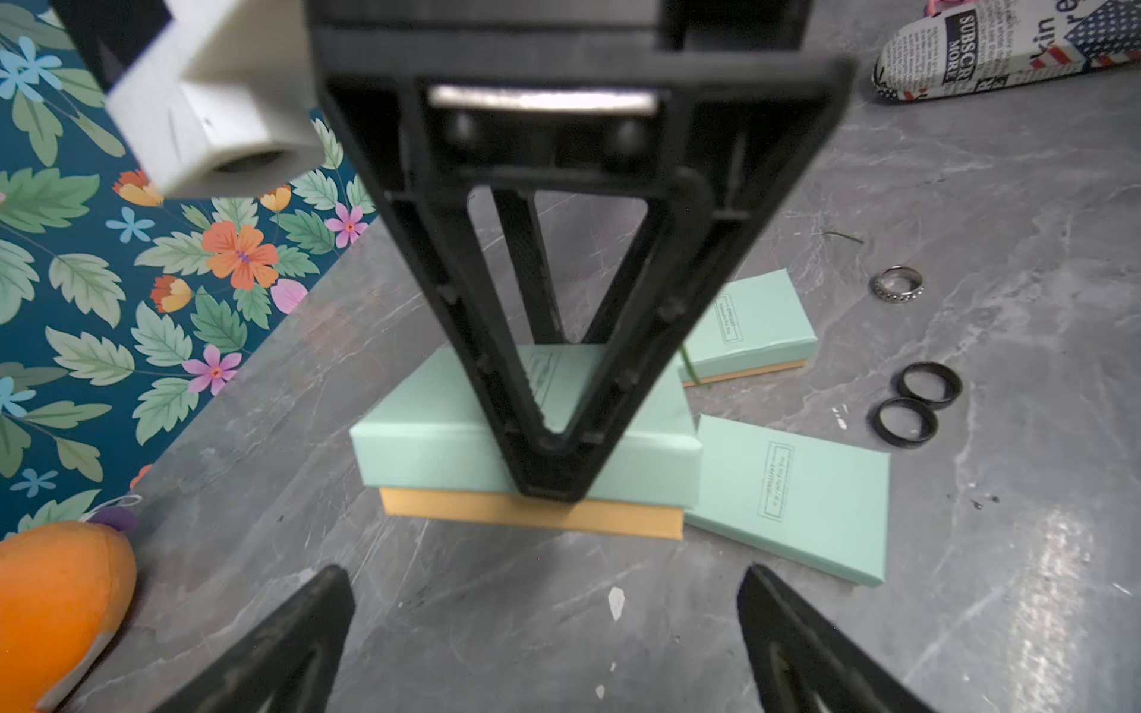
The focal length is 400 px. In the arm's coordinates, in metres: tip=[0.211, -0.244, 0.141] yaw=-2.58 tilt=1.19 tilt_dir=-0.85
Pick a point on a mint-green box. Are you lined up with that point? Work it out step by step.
Mint-green box: at (794, 494)
Spot straight below the gripper: (658, 648)
Offset right in the image ≈ 0.075 m
Offset up in the image ≈ 0.047 m
Image right, in the arm's axes = (cos(yaw), sin(yaw)) = (cos(-2.58), sin(-2.58)) = (-0.846, -0.533)
Image up, in the arm's axes = (-sin(yaw), cos(yaw)) = (0.533, -0.846)
Move = offset right × image right + offset up × image up = 0.075 × (-0.846, -0.533) + 0.047 × (0.533, -0.846) = (-0.038, -0.080) m
Goal = tip + move = (0.211, -0.244) + (-0.038, -0.080) = (0.173, -0.324) m
Distance to move = √((-0.038)² + (-0.080)²) = 0.089 m
Lined up (within 0.02 m)? 0.089 ≥ 0.02, so no
